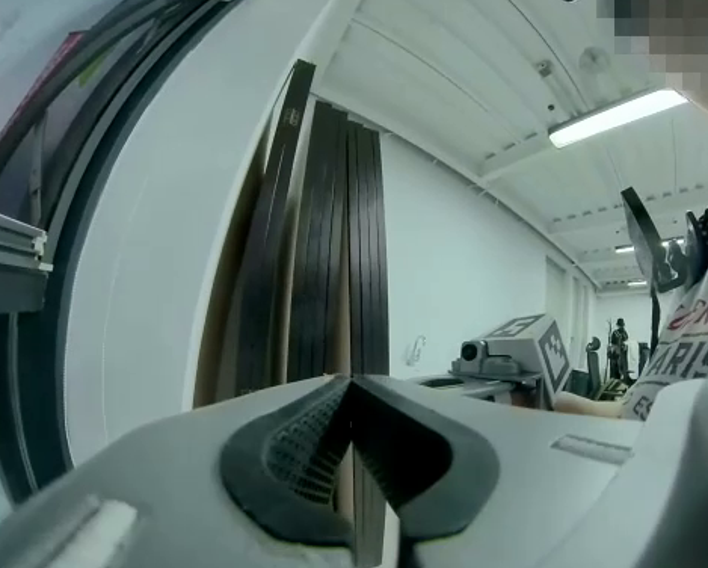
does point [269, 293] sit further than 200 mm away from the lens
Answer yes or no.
Yes.
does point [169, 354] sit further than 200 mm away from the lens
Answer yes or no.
Yes.
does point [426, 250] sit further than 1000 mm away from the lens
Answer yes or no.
Yes.
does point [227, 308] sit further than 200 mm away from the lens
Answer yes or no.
Yes.
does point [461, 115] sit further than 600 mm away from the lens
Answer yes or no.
Yes.
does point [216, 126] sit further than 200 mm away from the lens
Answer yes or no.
Yes.
